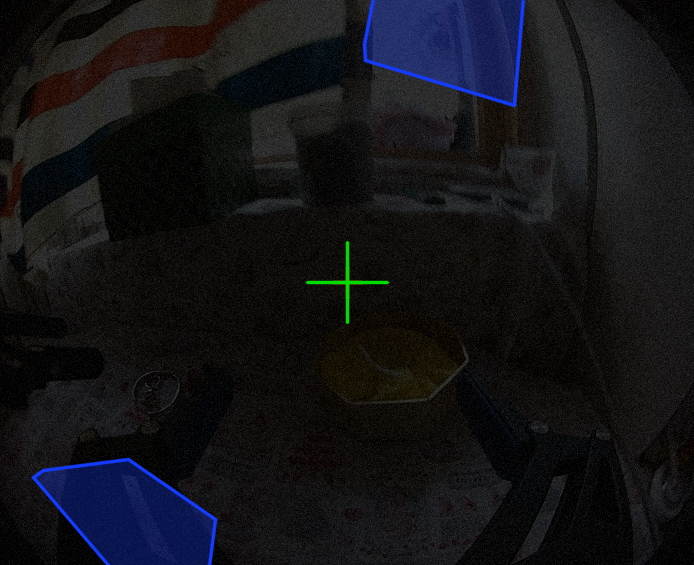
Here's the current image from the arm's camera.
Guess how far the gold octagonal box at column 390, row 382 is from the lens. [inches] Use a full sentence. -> Seen from the camera, the gold octagonal box at column 390, row 382 lies at a depth of 6.6 in.
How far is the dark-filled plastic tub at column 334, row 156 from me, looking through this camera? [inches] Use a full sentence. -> The dark-filled plastic tub at column 334, row 156 sits 9.0 in from the camera.
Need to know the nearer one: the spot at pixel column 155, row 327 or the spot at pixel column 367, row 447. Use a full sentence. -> Of the spot at pixel column 155, row 327 and the spot at pixel column 367, row 447, the one in front from the camera's view is the spot at pixel column 367, row 447.
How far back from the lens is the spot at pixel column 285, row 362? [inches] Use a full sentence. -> The camera is separated from the spot at pixel column 285, row 362 by 10.3 in.
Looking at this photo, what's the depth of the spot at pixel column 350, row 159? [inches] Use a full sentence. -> The z-distance from the camera to the spot at pixel column 350, row 159 is 9.1 in.
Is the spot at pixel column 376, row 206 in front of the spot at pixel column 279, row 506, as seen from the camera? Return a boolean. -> False
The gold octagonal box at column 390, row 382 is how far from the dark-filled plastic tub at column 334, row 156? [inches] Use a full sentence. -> Going straight from the dark-filled plastic tub at column 334, row 156 to the gold octagonal box at column 390, row 382 covers 7.9 in.
